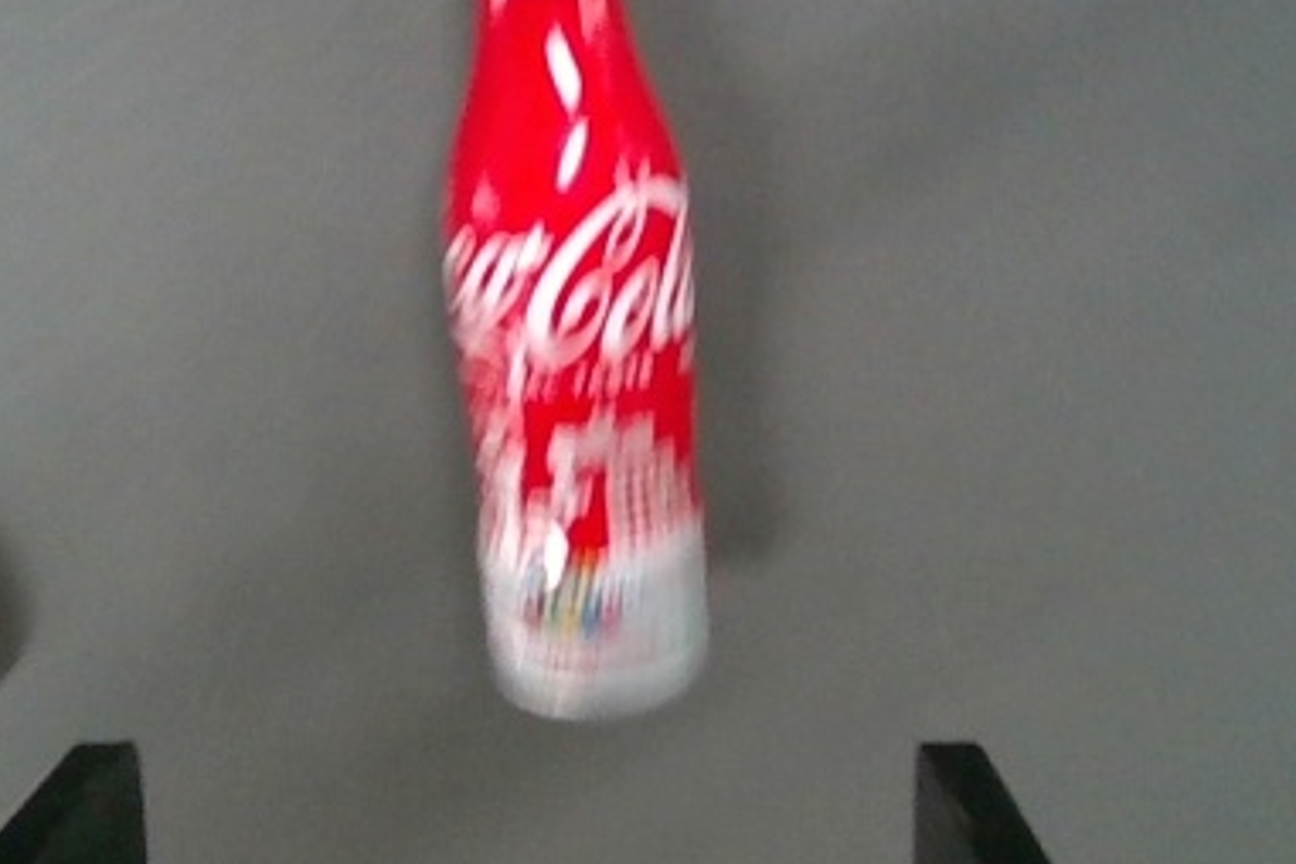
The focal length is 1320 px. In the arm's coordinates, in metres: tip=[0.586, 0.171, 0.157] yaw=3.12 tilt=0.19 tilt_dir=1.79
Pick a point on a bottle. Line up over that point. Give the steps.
Bottle: pixel (569, 273)
Spot straight below the gripper: (524, 404)
Error right in the image ≈ 0.010 m
Error up in the image ≈ 0.027 m
Image right, in the arm's axes = (cos(yaw), sin(yaw)) = (cos(3.12), sin(3.12)) = (-1.000, 0.022)
Image up, in the arm's axes = (-sin(yaw), cos(yaw)) = (-0.022, -1.000)
Move = error right * image right + error up * image up = 0.010 * (-1.000, 0.022) + 0.027 * (-0.022, -1.000) = (-0.011, -0.027) m
New position = tip + move = (0.586, 0.171) + (-0.011, -0.027) = (0.575, 0.144) m
Distance to move = sqrt((-0.011)^2 + (-0.027)^2) = 0.029 m
Lined up already (within 0.02 m)? 0.029 >= 0.02, so no
